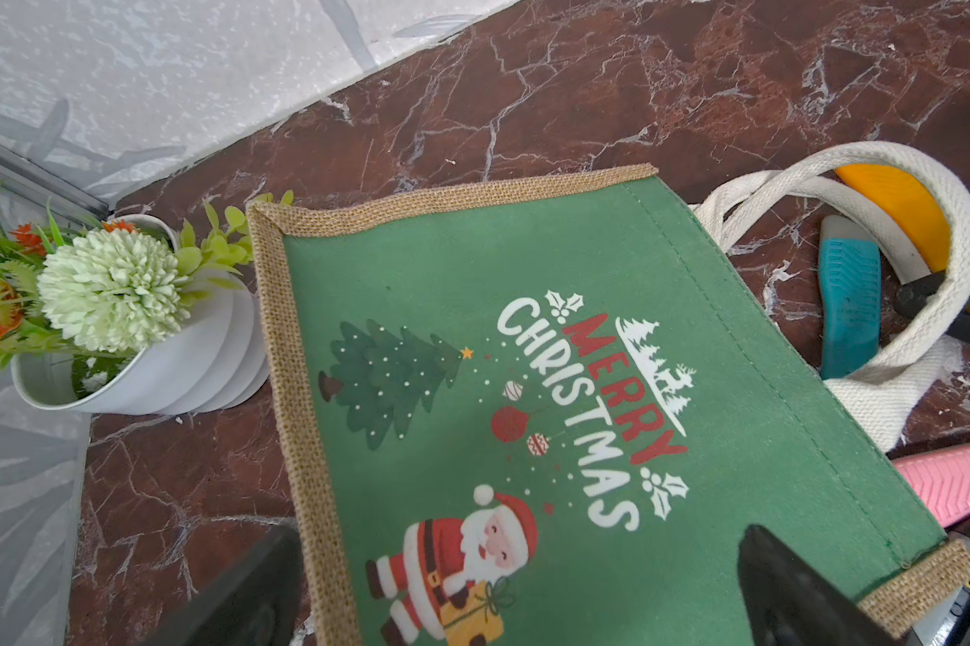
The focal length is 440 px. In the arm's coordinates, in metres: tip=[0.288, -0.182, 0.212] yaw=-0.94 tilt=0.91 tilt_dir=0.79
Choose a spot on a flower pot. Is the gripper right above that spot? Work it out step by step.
Flower pot: pixel (196, 373)
Spot straight below the gripper: (562, 536)
Error right in the image ≈ -0.258 m
Error up in the image ≈ 0.092 m
Image right, in the arm's axes = (cos(yaw), sin(yaw)) = (cos(-0.94), sin(-0.94)) = (0.590, -0.808)
Image up, in the arm's axes = (-sin(yaw), cos(yaw)) = (0.808, 0.590)
Move = error right * image right + error up * image up = -0.258 * (0.590, -0.808) + 0.092 * (0.808, 0.590) = (-0.078, 0.263) m
Goal = tip + move = (0.288, -0.182) + (-0.078, 0.263) = (0.210, 0.081) m
Length of the move = sqrt((-0.078)^2 + 0.263^2) = 0.274 m
Lined up (within 0.02 m)? 0.274 >= 0.02, so no
